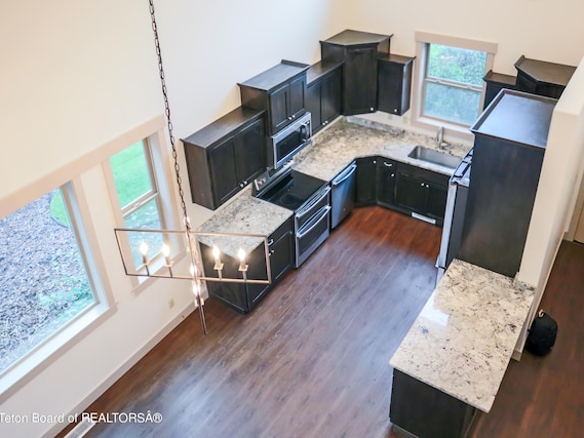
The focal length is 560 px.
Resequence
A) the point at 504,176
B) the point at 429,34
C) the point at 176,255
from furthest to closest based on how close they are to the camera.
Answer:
the point at 429,34 → the point at 176,255 → the point at 504,176

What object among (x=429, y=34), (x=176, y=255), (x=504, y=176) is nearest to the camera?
(x=504, y=176)

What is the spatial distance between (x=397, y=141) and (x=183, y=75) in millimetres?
4196

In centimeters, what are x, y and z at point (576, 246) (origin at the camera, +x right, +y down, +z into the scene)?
(423, 41, 843)

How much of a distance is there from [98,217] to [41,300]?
1023mm

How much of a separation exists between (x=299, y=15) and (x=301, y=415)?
538 centimetres

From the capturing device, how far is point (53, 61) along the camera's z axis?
487cm

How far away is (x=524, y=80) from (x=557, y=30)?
76 cm

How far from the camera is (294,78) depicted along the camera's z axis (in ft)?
24.6

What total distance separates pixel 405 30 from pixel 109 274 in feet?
18.8

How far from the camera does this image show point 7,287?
17.7 feet

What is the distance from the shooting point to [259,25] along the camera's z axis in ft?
23.9

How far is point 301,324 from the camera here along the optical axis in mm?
7342

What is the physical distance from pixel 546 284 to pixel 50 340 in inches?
249

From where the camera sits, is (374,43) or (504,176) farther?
(374,43)

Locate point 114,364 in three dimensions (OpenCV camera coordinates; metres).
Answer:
(-2.09, 1.72, 6.61)

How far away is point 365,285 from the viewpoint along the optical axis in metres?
7.88

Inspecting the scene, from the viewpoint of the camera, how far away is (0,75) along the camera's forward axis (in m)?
4.51

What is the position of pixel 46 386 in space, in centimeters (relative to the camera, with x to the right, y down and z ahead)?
(-255, 174, 581)

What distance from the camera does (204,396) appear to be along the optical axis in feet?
21.3

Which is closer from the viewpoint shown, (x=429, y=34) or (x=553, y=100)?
(x=553, y=100)

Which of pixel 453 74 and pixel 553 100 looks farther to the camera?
pixel 453 74

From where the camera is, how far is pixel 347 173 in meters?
8.76
